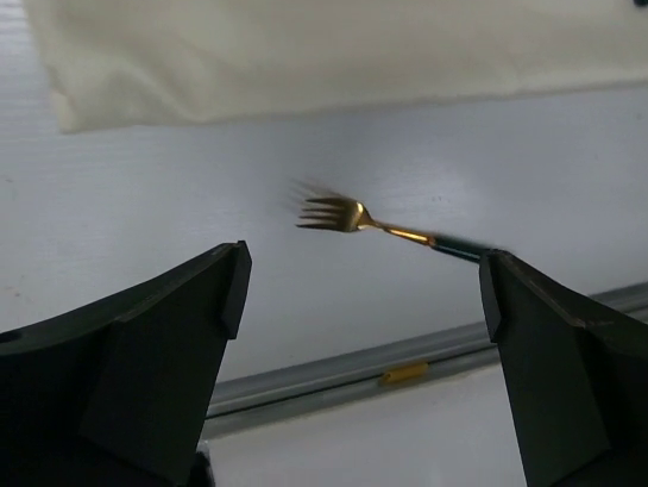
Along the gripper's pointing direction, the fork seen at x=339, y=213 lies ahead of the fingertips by 115 millimeters.
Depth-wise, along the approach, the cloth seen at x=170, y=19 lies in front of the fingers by 145 millimeters.
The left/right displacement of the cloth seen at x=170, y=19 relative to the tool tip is 104 millimeters left.
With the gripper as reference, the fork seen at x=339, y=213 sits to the left.
